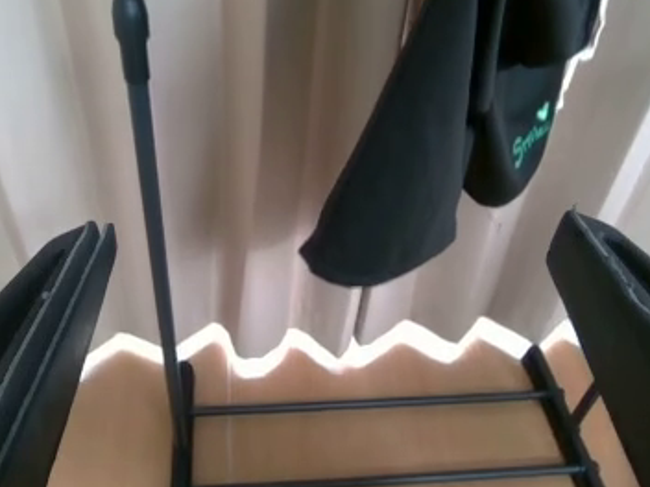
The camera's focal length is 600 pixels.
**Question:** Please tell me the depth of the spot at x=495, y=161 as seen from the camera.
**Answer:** Its depth is about 78.1 cm.

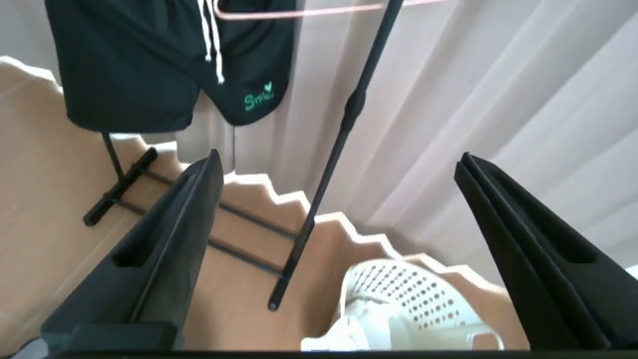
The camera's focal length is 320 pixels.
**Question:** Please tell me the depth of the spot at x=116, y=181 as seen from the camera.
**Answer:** Its depth is about 132.8 cm.

